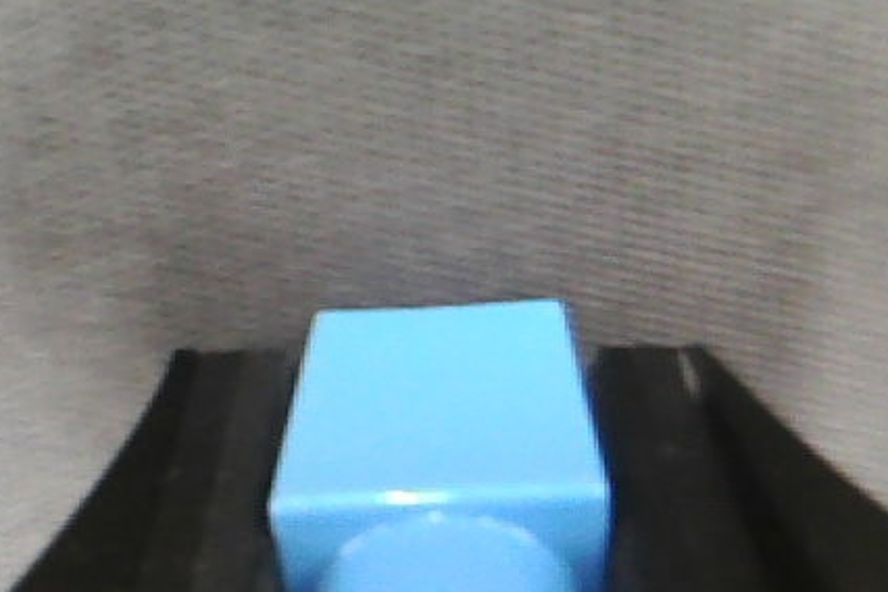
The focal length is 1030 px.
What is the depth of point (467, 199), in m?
0.127
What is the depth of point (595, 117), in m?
0.124
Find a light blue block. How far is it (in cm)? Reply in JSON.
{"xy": [432, 411], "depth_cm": 9.3}
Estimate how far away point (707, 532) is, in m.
0.084
